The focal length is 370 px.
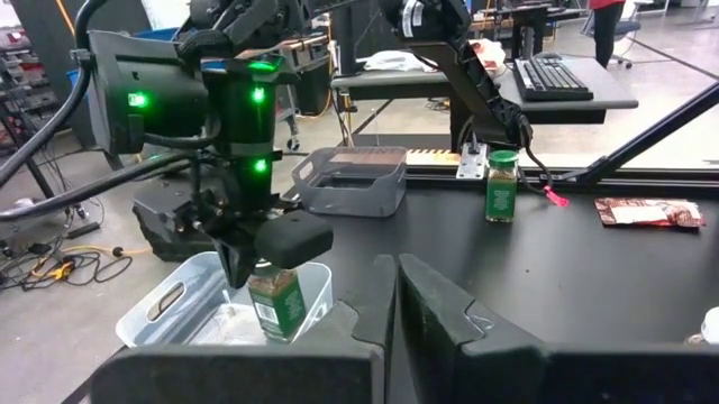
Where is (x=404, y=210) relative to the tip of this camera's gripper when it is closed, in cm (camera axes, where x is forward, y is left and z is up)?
(54.4, -6.6, 1.0)

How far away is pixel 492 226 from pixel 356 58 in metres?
0.80

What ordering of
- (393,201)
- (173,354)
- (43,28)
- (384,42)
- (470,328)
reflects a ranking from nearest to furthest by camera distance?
(173,354)
(470,328)
(393,201)
(384,42)
(43,28)

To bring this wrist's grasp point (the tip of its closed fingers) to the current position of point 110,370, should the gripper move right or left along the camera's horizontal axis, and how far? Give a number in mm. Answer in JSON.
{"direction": "left", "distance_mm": 35}

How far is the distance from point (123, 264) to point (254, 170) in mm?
2404

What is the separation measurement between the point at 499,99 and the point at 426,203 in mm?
213

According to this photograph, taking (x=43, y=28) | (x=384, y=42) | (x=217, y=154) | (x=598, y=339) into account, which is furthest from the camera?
(x=43, y=28)

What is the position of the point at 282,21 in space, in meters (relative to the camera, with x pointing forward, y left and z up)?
(0.270, 0.060, 0.137)

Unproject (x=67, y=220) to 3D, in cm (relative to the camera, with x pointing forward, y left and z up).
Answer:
(284.1, 232.7, -12.0)

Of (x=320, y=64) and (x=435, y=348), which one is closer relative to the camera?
(x=435, y=348)

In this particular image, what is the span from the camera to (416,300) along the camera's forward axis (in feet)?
0.26

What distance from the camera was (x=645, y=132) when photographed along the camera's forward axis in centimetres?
57.4

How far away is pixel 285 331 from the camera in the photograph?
0.39 m

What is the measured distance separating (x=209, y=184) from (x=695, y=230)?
2.051 ft

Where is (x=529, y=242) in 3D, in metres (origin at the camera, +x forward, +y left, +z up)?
(0.525, -0.242, -0.055)

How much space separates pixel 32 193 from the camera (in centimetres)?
317.3

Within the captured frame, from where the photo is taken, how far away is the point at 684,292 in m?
0.41

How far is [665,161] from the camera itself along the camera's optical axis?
2.168 ft

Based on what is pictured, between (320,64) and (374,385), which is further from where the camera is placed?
(320,64)

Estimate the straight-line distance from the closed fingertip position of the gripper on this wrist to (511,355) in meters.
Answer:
0.07

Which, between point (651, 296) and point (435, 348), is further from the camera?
point (651, 296)

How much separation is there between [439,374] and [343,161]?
28.32 inches

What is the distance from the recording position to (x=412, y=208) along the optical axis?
0.65 m

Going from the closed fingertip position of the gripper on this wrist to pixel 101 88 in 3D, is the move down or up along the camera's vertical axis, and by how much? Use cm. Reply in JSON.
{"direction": "up", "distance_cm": 9.1}

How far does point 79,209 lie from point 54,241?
0.48 metres

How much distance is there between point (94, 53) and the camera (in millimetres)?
223

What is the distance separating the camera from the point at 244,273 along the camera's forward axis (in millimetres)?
355
